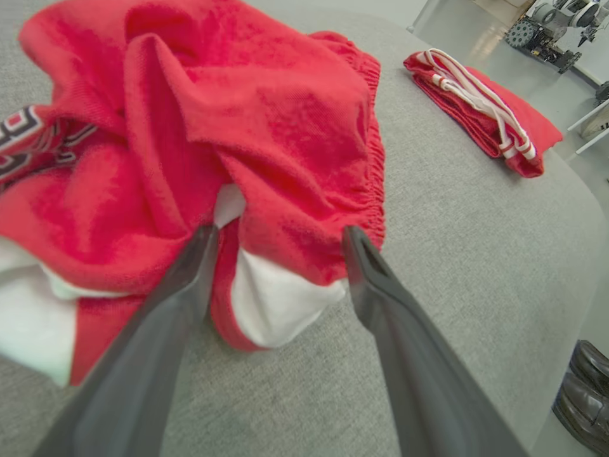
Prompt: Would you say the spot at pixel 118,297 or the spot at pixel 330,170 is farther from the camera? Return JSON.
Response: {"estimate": "spot at pixel 330,170"}

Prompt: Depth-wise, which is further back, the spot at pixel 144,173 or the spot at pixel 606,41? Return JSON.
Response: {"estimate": "spot at pixel 606,41"}

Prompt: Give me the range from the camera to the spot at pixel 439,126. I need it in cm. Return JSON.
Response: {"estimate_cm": 32.8}

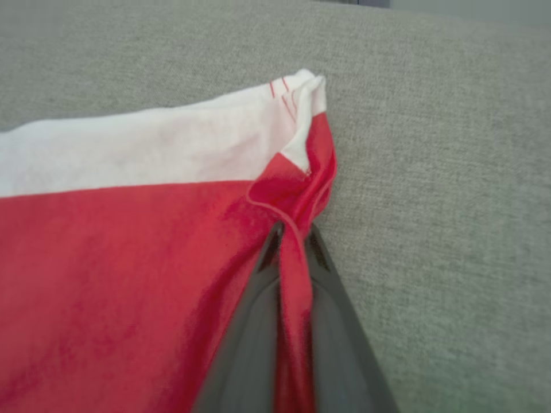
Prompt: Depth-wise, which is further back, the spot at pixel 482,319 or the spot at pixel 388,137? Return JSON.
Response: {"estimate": "spot at pixel 388,137"}

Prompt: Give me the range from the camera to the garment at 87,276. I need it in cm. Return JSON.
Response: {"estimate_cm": 9.2}

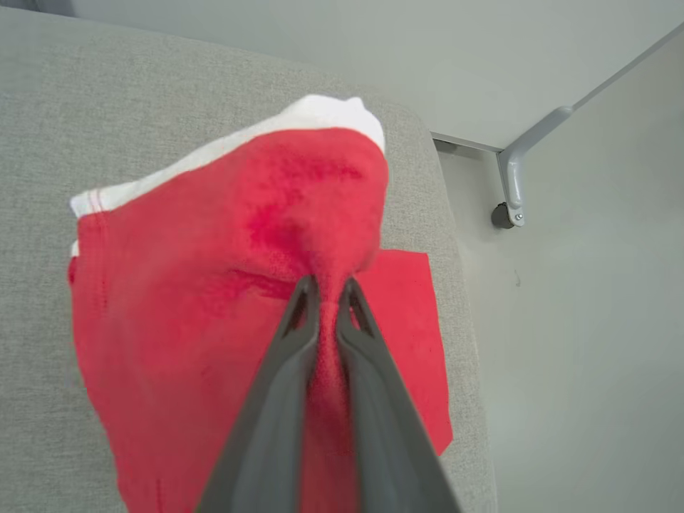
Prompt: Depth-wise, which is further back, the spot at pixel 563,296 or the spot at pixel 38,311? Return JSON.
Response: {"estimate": "spot at pixel 563,296"}

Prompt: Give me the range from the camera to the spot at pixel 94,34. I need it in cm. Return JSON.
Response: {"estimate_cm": 28.2}

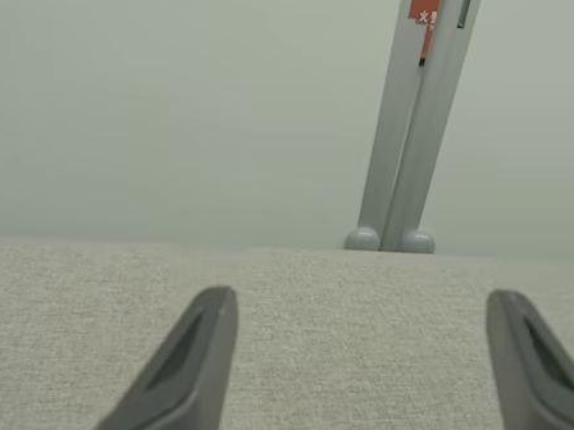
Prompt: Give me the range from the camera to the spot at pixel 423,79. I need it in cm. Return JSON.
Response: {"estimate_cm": 64.7}

